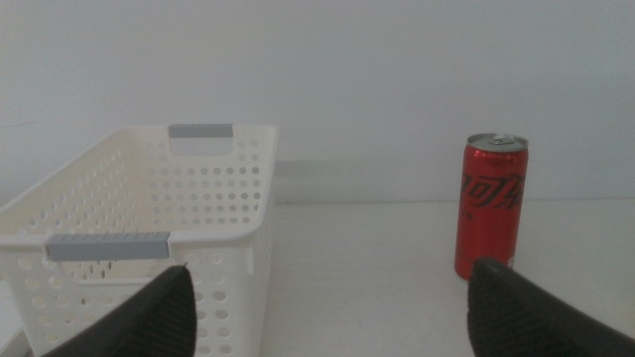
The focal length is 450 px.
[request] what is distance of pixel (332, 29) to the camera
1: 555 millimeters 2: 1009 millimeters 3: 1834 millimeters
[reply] 1
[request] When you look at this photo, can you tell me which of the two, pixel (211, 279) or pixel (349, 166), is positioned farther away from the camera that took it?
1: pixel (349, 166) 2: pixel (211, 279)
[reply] 1
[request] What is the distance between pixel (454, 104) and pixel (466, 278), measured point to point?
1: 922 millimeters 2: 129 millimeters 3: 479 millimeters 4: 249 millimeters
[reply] 4
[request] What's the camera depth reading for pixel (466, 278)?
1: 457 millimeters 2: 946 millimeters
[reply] 1
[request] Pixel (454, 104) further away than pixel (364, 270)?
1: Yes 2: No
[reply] 1
